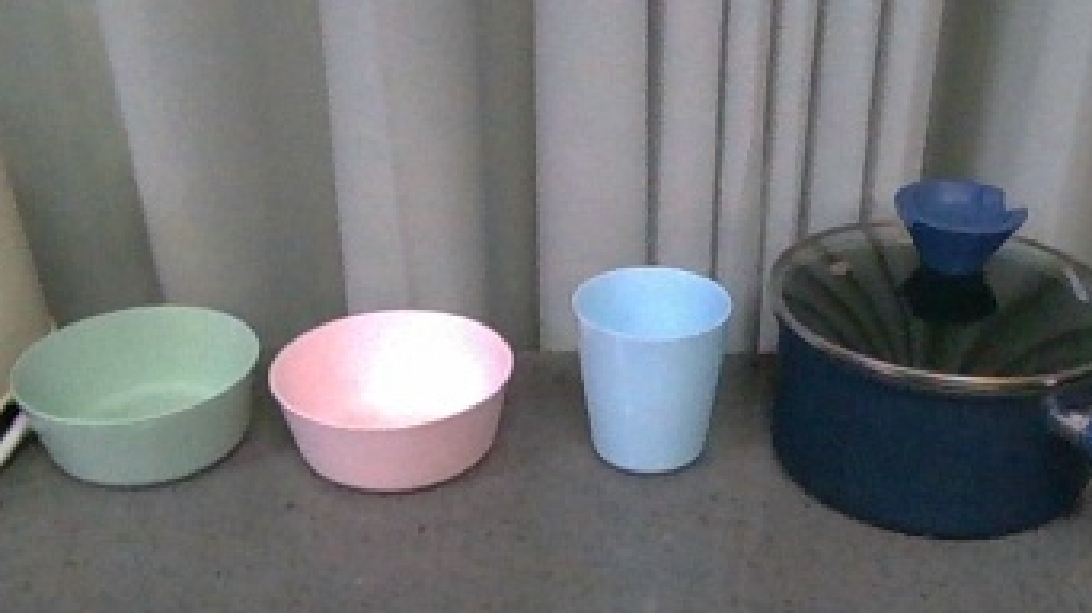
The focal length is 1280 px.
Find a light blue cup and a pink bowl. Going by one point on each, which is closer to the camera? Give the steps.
Light blue cup: at (668, 400), depth ≈ 59.2 cm
Pink bowl: at (394, 394), depth ≈ 65.7 cm
Depths: 59.2 < 65.7
Closer to the camera: light blue cup
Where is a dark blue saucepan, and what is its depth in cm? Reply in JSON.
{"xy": [946, 407], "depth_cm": 53.6}
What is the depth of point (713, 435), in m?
0.647
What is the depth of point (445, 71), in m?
0.649
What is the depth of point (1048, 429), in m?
0.542
